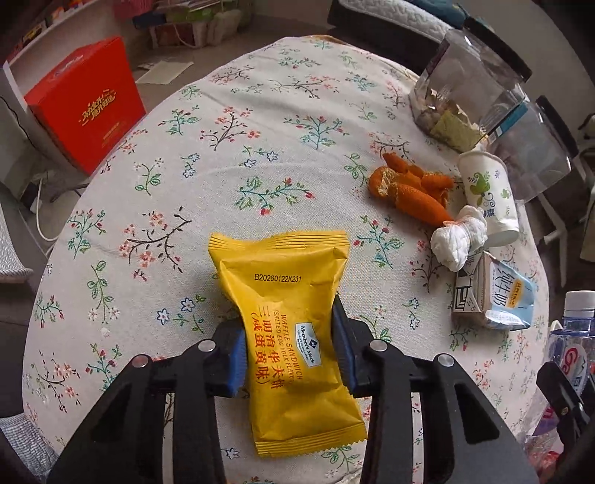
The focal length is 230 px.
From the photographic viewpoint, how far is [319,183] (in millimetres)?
166

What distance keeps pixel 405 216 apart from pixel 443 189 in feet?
0.15

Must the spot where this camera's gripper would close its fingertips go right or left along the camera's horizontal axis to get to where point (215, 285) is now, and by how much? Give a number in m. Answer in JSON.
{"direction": "left", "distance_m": 0.046}

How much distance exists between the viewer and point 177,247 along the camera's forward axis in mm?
136

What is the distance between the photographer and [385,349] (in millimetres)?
75

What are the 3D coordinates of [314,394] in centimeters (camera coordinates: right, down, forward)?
(1.1, 7.5, 9.8)

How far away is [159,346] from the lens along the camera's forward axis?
114 millimetres

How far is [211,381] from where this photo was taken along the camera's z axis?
0.07 m

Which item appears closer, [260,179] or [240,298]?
[240,298]

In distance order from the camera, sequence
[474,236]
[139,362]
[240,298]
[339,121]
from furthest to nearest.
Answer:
1. [339,121]
2. [474,236]
3. [240,298]
4. [139,362]

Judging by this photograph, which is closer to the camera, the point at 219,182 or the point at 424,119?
the point at 219,182

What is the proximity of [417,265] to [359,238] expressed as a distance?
0.174 feet

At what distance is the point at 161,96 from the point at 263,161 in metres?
0.67

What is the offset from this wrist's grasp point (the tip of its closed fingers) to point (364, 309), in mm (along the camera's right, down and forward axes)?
(47, 6, 11)

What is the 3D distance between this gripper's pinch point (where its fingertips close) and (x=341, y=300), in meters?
0.03

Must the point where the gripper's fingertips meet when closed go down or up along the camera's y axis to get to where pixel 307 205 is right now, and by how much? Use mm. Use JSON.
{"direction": "up", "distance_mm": 64}

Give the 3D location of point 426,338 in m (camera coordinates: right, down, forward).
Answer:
(0.100, 0.069, 0.142)

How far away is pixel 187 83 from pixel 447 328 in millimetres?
860

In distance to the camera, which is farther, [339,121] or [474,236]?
[339,121]

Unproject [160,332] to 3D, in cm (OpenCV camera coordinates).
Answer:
(-8.1, 5.3, 11.7)

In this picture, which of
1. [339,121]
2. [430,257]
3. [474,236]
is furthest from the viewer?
[339,121]

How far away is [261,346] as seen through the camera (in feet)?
0.32

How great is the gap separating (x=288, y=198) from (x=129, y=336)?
144mm

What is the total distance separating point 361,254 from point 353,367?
0.09m

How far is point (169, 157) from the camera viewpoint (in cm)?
15.6

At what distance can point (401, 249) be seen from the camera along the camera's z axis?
16.0cm

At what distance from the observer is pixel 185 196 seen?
0.15 m
